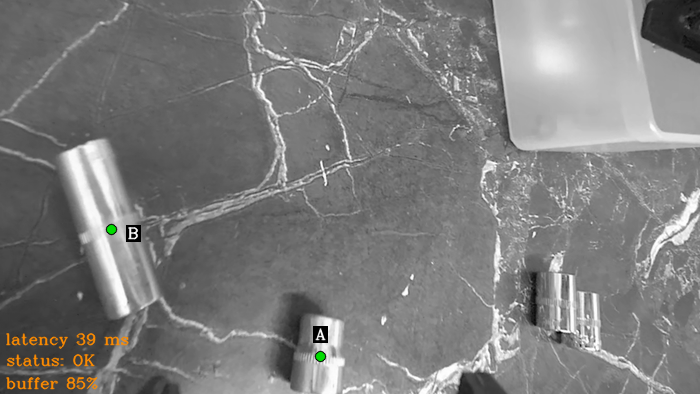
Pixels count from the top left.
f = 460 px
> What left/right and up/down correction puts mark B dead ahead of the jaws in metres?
0.059 m left and 0.004 m up
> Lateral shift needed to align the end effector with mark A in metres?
0.001 m right
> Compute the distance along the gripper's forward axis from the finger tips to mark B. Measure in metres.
roughly 0.045 m
